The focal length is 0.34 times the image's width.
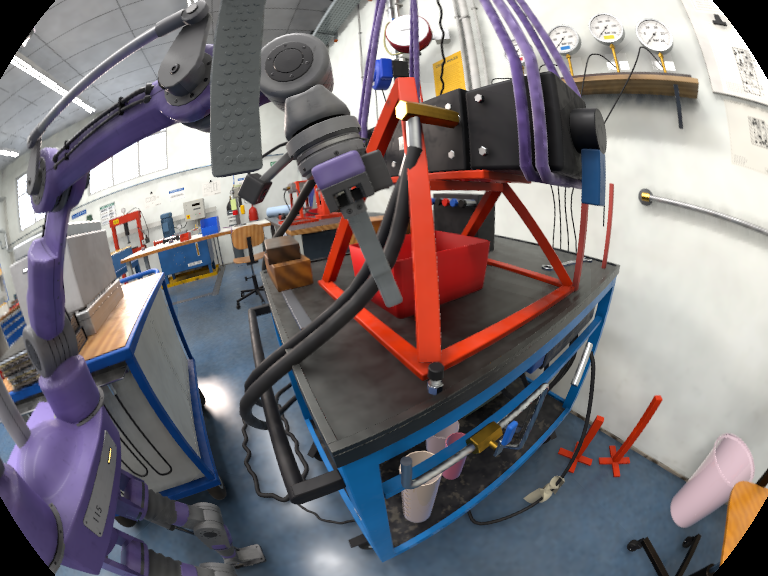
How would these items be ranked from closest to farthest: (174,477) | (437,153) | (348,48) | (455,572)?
(437,153) < (455,572) < (174,477) < (348,48)

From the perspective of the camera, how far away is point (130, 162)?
3.248 meters

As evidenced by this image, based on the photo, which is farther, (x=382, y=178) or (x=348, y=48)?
(x=348, y=48)

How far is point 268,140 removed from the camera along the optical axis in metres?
4.698

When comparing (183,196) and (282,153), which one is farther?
(282,153)

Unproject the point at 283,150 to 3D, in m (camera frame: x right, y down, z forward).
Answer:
(-2.201, -3.011, 4.939)

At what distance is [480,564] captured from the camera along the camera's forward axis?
522 millimetres

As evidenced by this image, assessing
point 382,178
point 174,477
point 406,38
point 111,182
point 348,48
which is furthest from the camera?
point 111,182

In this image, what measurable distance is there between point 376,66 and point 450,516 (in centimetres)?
256.3

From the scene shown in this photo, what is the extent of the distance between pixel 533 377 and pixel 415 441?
1.432 metres

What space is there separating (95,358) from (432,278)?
84.9cm

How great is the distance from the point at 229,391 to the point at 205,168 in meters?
4.957

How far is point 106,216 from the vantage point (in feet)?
10.489

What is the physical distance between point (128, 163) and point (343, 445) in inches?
266.29

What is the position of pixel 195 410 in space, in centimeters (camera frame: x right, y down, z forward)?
(-93.9, 61.0, 97.7)

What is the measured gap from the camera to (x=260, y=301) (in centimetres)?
298.2

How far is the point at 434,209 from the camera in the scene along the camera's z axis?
40.00 inches

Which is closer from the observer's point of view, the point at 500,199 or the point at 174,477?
the point at 174,477

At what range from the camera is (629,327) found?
807 millimetres

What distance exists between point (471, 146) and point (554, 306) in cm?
36.0

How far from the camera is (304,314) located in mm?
494

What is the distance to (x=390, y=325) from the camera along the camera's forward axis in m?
0.461

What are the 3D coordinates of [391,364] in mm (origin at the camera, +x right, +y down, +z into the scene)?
(10, 107, 357)
